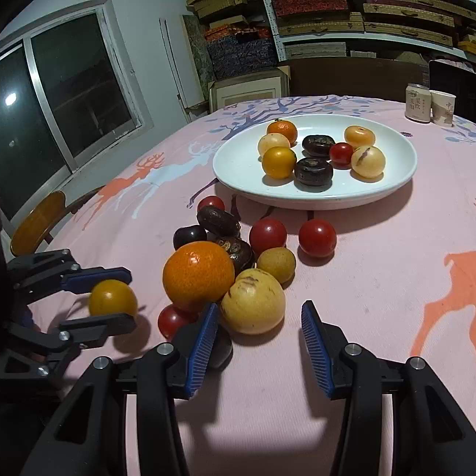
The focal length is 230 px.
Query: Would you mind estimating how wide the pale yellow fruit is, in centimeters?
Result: 3.7cm
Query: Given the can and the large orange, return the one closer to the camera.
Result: The large orange
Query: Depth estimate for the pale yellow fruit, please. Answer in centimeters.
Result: 12.3cm
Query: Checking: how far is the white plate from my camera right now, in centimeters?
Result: 22.3cm
